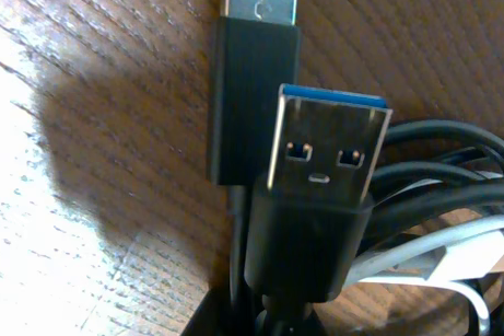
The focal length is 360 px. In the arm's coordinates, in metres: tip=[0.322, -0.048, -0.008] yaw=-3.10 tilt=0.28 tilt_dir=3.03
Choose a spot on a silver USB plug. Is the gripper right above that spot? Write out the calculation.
Silver USB plug: at (331, 127)
Going straight down, the gripper lands at: (253, 310)
Gap right in the image ~ 0.006 m
Gap up in the image ~ 0.058 m
Image right, in the arm's axes = (cos(yaw), sin(yaw)) = (cos(-3.10), sin(-3.10)) = (-0.999, -0.042)
Image up, in the arm's axes = (-sin(yaw), cos(yaw)) = (0.042, -0.999)
Move = gap right * image right + gap up * image up = 0.006 * (-0.999, -0.042) + 0.058 * (0.042, -0.999) = (-0.004, -0.058) m
Goal = tip + move = (0.322, -0.048) + (-0.004, -0.058) = (0.318, -0.106) m
Length of the move = sqrt((-0.004)**2 + (-0.058)**2) = 0.058 m
Lined up (within 0.02 m)? 0.058 >= 0.02, so no
